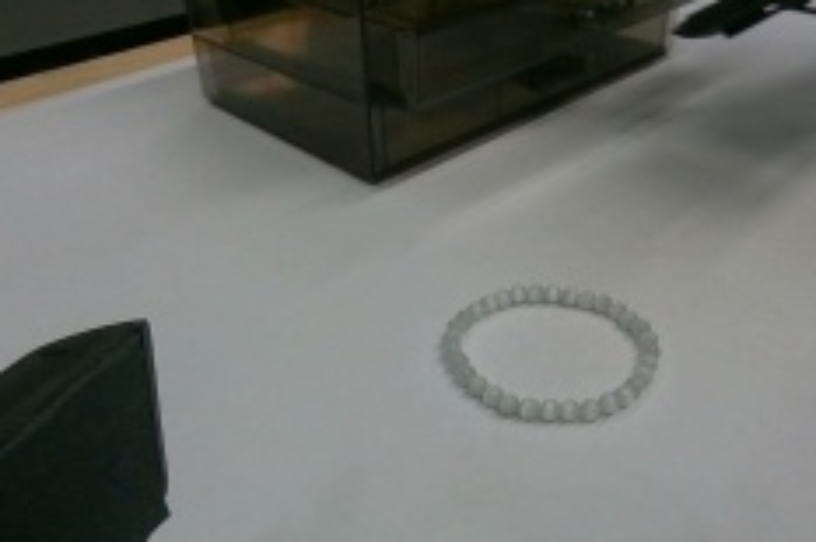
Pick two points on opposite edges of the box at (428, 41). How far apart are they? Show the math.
Actual size ≈ 25.9 cm
Edge pixels: (194, 41), (667, 41)
Size in the image = 667 - 194 = 473 px
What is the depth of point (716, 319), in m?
0.25
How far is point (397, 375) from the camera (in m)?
0.23
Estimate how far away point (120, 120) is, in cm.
37.5
